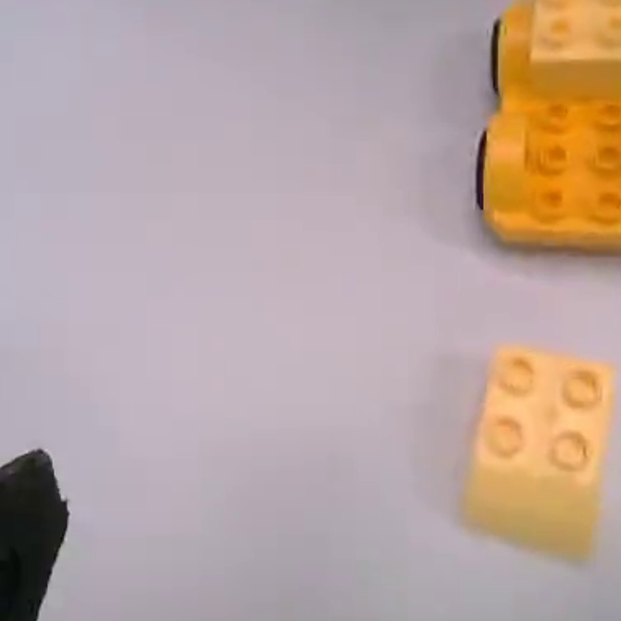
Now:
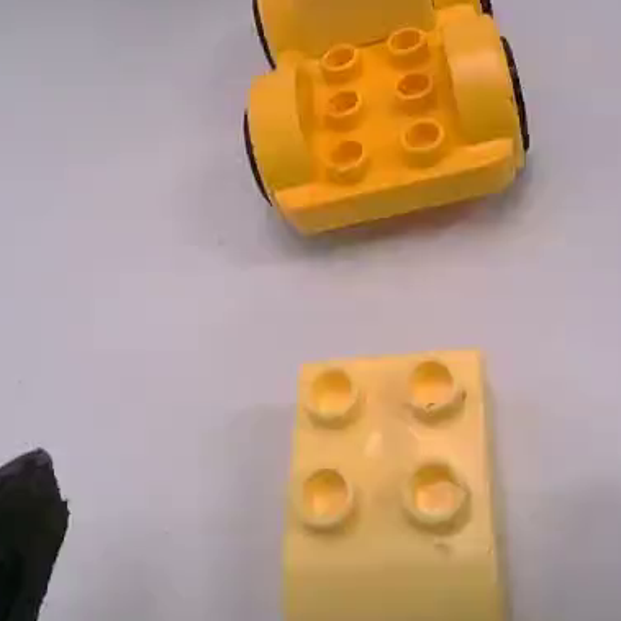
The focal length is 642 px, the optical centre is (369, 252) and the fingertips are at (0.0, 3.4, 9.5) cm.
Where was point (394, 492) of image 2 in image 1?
[547, 442]
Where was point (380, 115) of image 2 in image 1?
[580, 171]
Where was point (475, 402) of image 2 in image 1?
[607, 403]
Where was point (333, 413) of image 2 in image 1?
[518, 386]
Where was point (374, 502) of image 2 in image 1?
[534, 445]
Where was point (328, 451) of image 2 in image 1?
[511, 407]
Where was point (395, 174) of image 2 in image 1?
[582, 223]
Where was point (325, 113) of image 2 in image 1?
[539, 159]
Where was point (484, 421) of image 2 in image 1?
[609, 416]
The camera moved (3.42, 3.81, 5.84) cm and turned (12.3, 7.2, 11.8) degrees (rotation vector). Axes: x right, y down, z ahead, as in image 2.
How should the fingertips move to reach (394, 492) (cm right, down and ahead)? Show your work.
In image 1: (547, 442)
Lens distortion: small
Without the rotation = (547, 442) rotated by (-12.3, -7.2, -11.8) degrees = (525, 559)
Parallax in x = 525 - 394 = 131 px
Pixels from centre = 525 - 369 = 156 px
Depth = (focal length * move right - pixels from centre * move ahead) / parallax = (642 * 3.42 - 156 * 5.84) / 131 = (2195.64 - 911.04) / 131 = 1284.6 / 131 = 9.8 cm
Right of the camera = (x - centre x) * depth / focal length = (394 - 369) * 9.8 / 642 = 0.4 cm
Down from the camera = (y - centre y) * depth / focal length = (492 - 252) * 9.8 / 642 = 3.7 cm
From the fingertips = (right, down, depth) - fingertips = (0.4, 3.7, 9.8) - (0.0, 3.4, 9.5) = (0.4, 0.3, 0.3) cm
Is that point where the fingertips would close? yes
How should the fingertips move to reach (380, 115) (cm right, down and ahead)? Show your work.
In image 1: (580, 171)
Lens distortion: small
Without the rotation = (580, 171) rotated by (-12.3, -7.2, -11.8) degrees = (486, 277)
Parallax in y = 277 - 115 = 162 px
Pixels from centre = 277 - 252 = 25 px
Depth = (focal length * move down - pixels from centre * move ahead) / parallax = (642 * 3.81 - 25 * 5.84) / 162 = (2446.02 - 146) / 162 = 2300.02 / 162 = 14.2 cm
Right of the camera = (x - centre x) * depth / focal length = (380 - 369) * 14.2 / 642 = 0.2 cm
Down from the camera = (y - centre y) * depth / focal length = (115 - 252) * 14.2 / 642 = -3.0 cm
From the fingertips = (right, down, depth) - fingertips = (0.2, -3.0, 14.2) - (0.0, 3.4, 9.5) = (0.2, -6.4, 4.7) cm
Is that point where the fingertips would close? no
